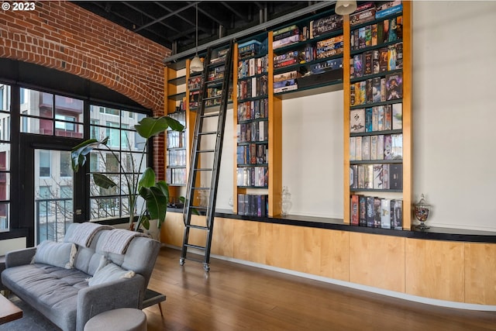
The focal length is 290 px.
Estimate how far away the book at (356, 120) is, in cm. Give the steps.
Edge pixels: (357, 108), (357, 132)
Real size ≈ 30.1 cm
Size in the image = 132 − 108 = 24 px
Depth = focal length × real size ÷ size in the image = 290 × 30.1 ÷ 24 = 363.7 cm
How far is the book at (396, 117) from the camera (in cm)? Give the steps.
Edge pixels: (397, 103), (397, 129)
Real size ≈ 30.6 cm
Size in the image = 129 − 103 = 26 px
Depth = focal length × real size ÷ size in the image = 290 × 30.6 ÷ 26 = 341.3 cm
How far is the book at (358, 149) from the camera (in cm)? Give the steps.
Edge pixels: (358, 136), (358, 160)
Real size ≈ 30.0 cm
Size in the image = 160 − 136 = 24 px
Depth = focal length × real size ÷ size in the image = 290 × 30.0 ÷ 24 = 362.5 cm
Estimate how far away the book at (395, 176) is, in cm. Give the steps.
Edge pixels: (395, 163), (395, 189)
Real size ≈ 30.3 cm
Size in the image = 189 − 163 = 26 px
Depth = focal length × real size ÷ size in the image = 290 × 30.3 ÷ 26 = 338.0 cm
